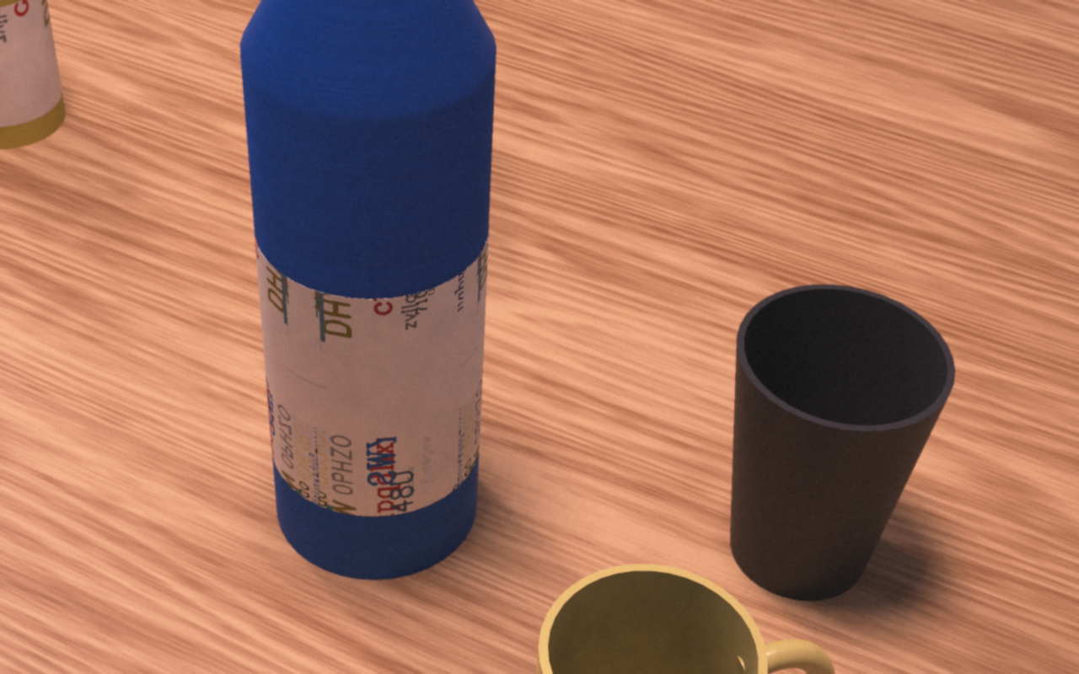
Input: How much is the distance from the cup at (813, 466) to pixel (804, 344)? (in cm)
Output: approximately 7.4 cm
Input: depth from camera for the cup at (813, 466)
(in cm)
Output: approximately 61.2 cm
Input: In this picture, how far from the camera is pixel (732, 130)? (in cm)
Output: approximately 94.1 cm
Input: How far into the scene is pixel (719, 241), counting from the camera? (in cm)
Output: approximately 86.0 cm
